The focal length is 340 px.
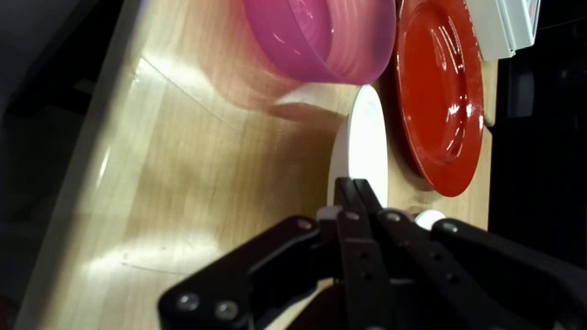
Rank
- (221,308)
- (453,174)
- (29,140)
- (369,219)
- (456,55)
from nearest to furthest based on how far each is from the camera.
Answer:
(221,308), (369,219), (453,174), (456,55), (29,140)

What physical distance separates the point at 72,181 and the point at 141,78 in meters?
0.056

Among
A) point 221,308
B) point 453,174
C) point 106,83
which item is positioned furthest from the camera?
point 453,174

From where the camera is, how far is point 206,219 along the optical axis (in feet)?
0.590

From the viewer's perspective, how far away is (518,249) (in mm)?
108

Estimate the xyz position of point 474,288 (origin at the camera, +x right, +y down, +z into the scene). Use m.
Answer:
(0.045, 0.031, 0.084)

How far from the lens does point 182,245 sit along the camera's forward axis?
0.557 feet

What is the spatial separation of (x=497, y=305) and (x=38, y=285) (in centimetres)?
16.5

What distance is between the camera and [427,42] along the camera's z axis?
0.394 metres

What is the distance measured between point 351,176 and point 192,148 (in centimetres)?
8.4

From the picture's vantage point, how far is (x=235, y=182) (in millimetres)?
194

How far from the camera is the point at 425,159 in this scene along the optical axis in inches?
13.71

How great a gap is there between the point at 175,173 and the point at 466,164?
1.208 ft

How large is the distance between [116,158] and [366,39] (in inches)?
7.48

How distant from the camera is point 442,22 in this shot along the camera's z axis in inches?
16.31

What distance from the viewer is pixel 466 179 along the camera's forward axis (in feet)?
1.325

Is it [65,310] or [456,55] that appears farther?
[456,55]

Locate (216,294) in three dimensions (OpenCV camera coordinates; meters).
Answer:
(-0.020, 0.033, 0.086)

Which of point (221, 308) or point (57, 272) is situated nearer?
point (221, 308)

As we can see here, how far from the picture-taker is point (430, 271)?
90mm

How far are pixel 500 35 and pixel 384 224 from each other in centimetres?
53.8

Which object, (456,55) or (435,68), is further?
(456,55)

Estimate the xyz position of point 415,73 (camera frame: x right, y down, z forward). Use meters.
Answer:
(0.133, -0.101, 0.370)
